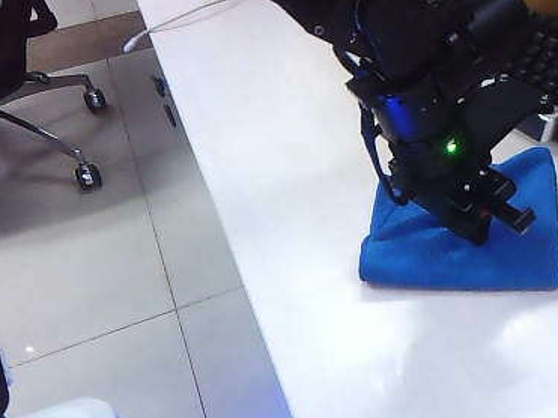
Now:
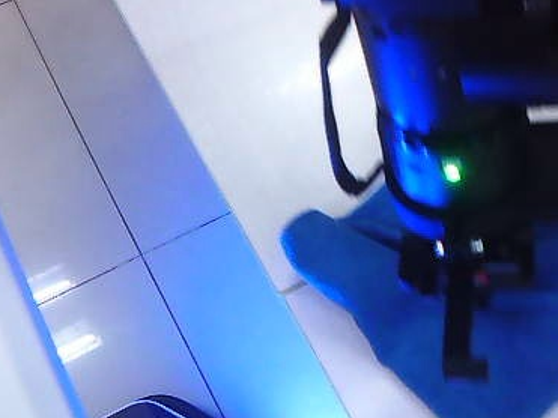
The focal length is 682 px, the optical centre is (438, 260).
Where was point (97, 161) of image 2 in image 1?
out of view
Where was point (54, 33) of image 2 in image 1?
[205, 341]
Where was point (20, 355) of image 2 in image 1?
out of view
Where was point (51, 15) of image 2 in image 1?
[206, 325]
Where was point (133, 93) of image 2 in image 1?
[262, 396]
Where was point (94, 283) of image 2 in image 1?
out of view
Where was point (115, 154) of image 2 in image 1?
out of view
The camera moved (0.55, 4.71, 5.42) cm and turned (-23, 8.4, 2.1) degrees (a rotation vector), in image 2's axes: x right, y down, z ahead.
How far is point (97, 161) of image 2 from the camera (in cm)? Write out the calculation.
Match in image 1: out of view, so can't triangulate
Depth by eye ≈ 119.3 cm
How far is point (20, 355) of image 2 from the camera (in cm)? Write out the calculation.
Match in image 1: out of view, so can't triangulate
Depth by eye ≈ 34.6 cm
